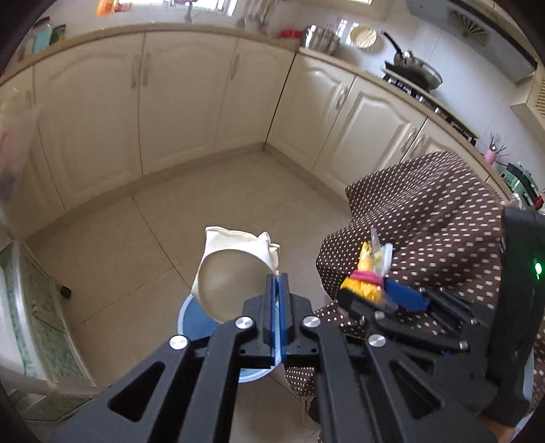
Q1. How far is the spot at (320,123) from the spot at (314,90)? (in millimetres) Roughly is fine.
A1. approximately 194 mm

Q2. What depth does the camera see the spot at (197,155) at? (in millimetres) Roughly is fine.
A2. approximately 1014 mm

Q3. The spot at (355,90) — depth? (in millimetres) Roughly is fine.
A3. approximately 820 mm

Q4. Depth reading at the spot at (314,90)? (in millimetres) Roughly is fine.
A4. approximately 964 mm

